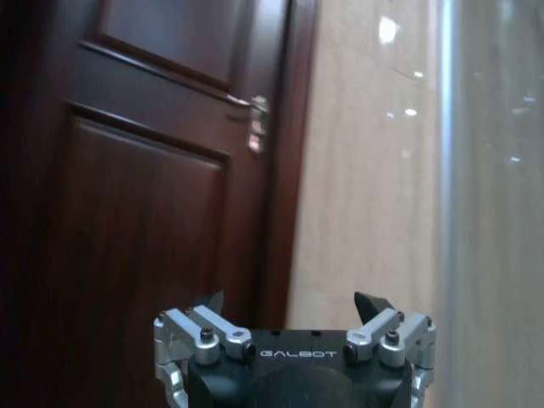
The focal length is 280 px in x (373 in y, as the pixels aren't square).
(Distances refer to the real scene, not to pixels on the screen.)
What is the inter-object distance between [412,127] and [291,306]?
1.940 feet

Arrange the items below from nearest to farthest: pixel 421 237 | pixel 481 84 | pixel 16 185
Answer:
pixel 16 185 < pixel 421 237 < pixel 481 84

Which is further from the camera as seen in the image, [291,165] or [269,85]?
[269,85]

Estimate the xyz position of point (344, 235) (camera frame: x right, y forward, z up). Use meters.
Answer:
(0.185, 0.750, -0.057)

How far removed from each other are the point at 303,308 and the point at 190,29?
70.5 centimetres

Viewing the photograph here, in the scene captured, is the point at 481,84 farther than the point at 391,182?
Yes

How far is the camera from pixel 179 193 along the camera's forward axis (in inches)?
30.43

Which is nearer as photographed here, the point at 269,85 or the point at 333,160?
the point at 333,160

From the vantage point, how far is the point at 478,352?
0.836m

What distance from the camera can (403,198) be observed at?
0.830m

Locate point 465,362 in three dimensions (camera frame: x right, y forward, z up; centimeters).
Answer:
(55.1, 80.2, -33.8)

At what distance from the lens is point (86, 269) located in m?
0.670

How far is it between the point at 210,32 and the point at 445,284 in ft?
3.019

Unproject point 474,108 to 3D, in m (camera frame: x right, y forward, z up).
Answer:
(0.706, 0.979, 0.265)

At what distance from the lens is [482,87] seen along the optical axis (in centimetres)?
101.2

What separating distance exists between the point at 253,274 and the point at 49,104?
623mm

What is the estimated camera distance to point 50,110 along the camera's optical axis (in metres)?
0.703

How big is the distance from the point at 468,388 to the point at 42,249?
116.9 cm

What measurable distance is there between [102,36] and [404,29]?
3.196ft

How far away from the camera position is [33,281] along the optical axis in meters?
0.639

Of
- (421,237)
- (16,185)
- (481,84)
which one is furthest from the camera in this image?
(481,84)

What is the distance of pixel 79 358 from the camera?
642 mm

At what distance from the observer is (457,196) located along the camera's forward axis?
0.877 meters
